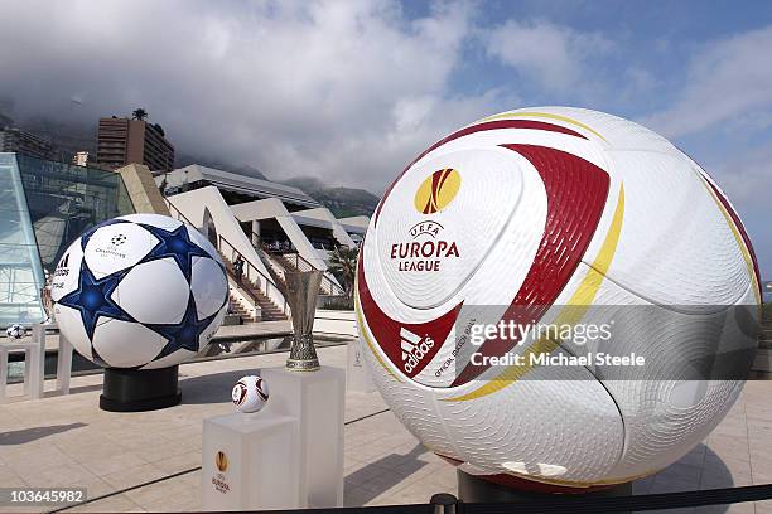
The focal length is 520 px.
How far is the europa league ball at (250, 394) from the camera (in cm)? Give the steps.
Edges: (251, 374), (250, 413)
Actual span ≈ 30.0 cm
Apparent span = √((251 - 250)² + (413 - 374)²) = 39 px
Distance from the camera = focal length × actual span / apparent span = 520 × 30.0 / 39 = 400.0 cm
